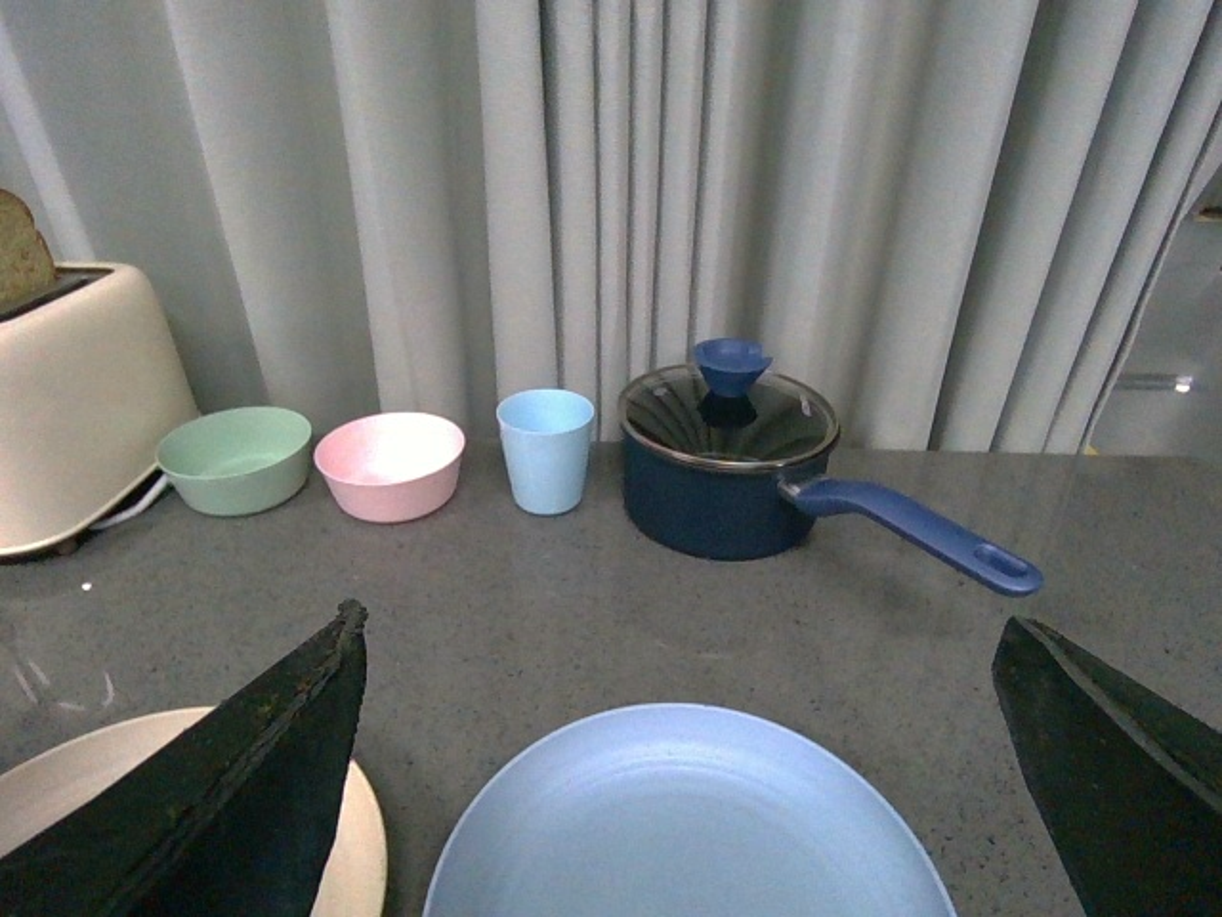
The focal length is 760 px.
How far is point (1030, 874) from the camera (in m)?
0.356
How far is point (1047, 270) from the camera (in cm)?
62.0
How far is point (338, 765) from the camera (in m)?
0.090
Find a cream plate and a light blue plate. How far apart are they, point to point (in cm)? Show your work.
Cream plate: pixel (77, 774), depth ≈ 36.8 cm
Light blue plate: pixel (688, 820), depth ≈ 37.1 cm
Offset in the image plane ≈ 30.0 cm
Depth offset = 37.1 − 36.8 = 0.3 cm
Straight-line distance = √(offset in the image plane² + depth offset²) = √(30.0² + 0.3²) = 30.0 cm
